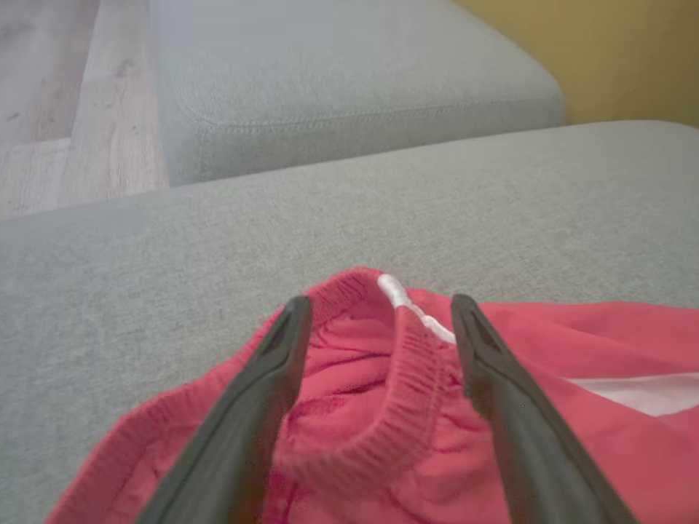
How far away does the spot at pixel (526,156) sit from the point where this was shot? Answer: 0.303 m.
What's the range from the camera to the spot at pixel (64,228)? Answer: 0.217 m.
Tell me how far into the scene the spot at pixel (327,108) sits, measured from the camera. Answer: 0.403 m.
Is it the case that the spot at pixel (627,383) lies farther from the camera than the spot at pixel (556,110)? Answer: No.
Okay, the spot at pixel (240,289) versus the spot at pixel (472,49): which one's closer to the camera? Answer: The spot at pixel (240,289).
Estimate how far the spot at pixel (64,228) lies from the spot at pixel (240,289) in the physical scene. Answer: 0.120 m.
